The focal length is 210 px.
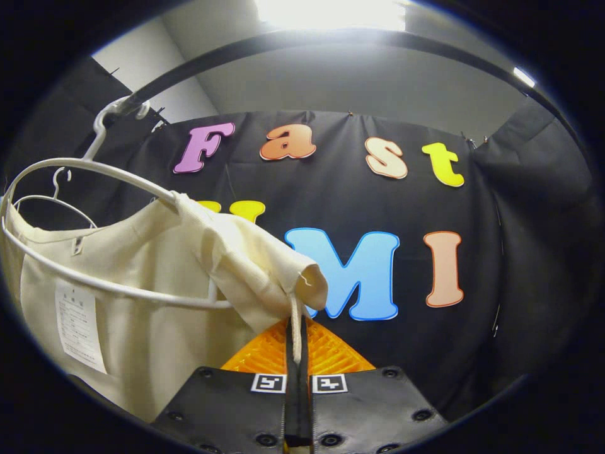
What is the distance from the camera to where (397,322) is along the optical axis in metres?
0.474

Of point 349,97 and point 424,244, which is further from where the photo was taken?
point 349,97

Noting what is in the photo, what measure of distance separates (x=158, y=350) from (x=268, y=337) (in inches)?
5.24

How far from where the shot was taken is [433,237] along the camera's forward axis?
1.848 ft

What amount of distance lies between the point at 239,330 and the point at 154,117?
142.5cm

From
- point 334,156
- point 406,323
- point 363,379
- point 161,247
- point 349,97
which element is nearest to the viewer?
point 363,379

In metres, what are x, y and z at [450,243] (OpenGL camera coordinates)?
(0.504, -0.058, -0.552)

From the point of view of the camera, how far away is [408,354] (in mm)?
434

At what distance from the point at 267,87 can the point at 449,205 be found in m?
2.165

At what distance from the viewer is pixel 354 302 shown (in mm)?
504

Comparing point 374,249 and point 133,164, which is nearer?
point 374,249

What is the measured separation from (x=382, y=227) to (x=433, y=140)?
67.5cm

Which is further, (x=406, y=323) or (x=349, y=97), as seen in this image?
(x=349, y=97)

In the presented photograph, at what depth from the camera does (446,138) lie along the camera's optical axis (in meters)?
0.789

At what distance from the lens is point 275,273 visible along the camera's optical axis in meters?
0.138

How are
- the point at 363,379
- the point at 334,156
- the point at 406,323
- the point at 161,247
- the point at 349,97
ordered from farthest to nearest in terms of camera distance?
1. the point at 349,97
2. the point at 334,156
3. the point at 406,323
4. the point at 161,247
5. the point at 363,379

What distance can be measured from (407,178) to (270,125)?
0.657 m

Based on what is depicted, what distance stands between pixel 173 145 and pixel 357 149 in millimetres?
883

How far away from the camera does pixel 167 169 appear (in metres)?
0.739

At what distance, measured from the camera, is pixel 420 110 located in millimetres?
1616

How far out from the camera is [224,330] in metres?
0.156

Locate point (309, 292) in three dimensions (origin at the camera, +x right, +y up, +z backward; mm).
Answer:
(5, -55, -142)

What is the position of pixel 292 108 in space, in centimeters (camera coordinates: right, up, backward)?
(-10.5, 157.2, -198.8)
